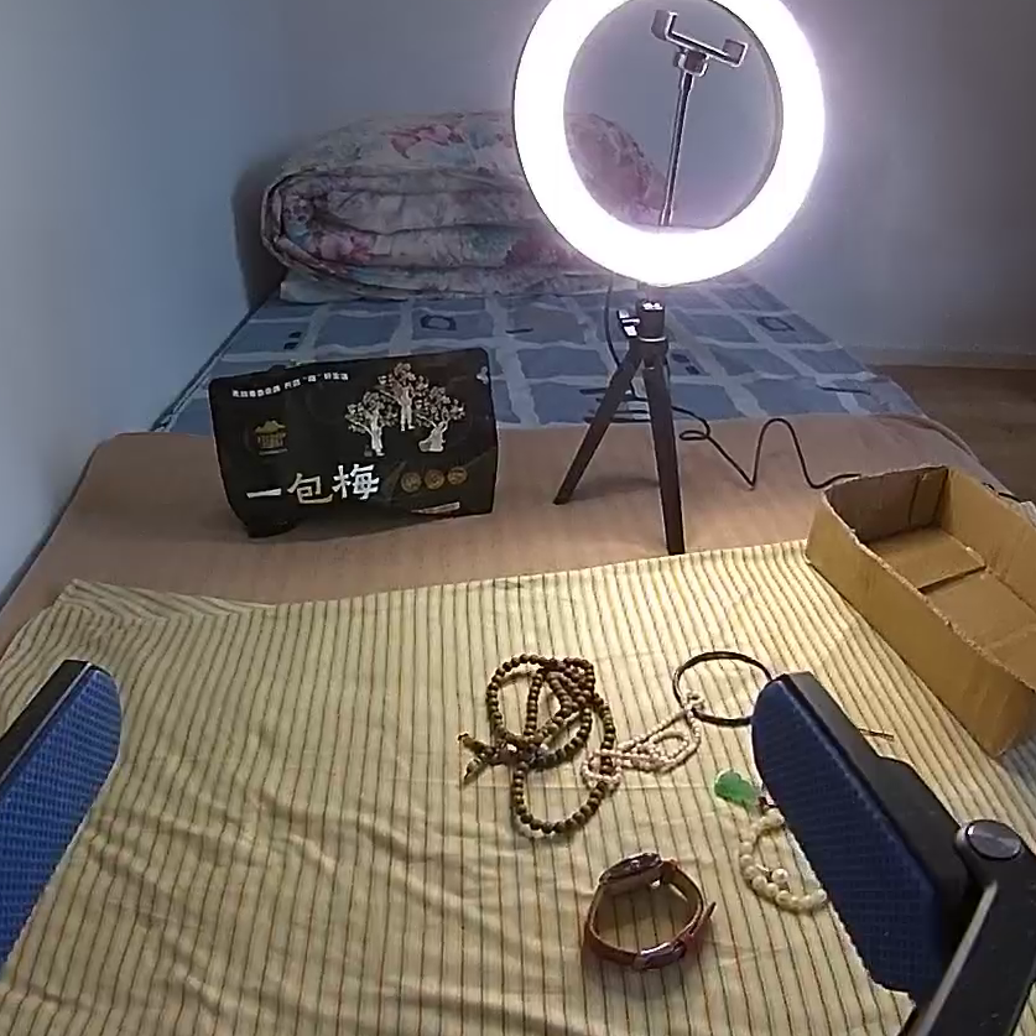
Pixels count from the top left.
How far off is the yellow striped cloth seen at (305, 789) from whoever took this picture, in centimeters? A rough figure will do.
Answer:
40
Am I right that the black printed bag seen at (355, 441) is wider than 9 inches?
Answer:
no
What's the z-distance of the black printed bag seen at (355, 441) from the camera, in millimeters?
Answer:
634
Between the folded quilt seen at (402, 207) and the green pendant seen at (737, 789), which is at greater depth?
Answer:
folded quilt
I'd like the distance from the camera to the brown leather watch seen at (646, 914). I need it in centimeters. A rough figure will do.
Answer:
32
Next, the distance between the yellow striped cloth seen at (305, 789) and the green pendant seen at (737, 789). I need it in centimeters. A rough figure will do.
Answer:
25
